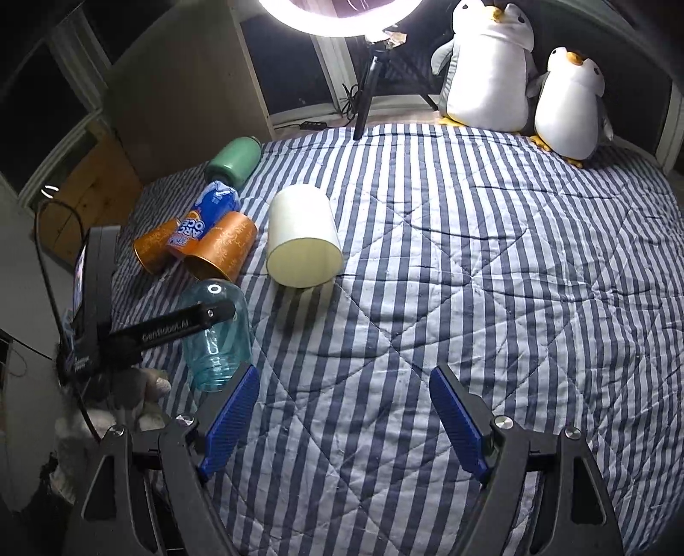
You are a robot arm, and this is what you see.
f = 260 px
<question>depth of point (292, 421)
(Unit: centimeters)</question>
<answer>About 22.1 cm</answer>
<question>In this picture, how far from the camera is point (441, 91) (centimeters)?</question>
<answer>About 37.1 cm</answer>
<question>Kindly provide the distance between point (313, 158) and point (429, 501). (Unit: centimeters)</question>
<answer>About 48.6 cm</answer>
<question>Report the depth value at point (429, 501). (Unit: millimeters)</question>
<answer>About 158 mm</answer>
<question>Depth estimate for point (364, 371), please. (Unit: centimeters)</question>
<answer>About 22.8 cm</answer>
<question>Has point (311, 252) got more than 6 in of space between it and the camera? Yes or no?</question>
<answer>Yes</answer>
